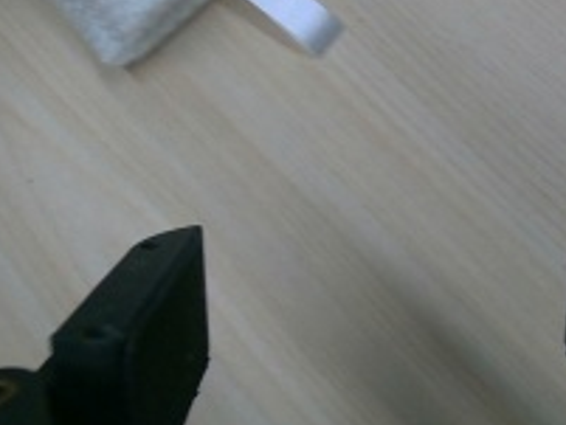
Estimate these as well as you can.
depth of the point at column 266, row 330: 0.15 m
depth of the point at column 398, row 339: 0.14 m
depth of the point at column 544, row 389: 0.13 m
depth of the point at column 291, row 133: 0.15 m
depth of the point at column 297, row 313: 0.15 m
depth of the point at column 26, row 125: 0.17 m
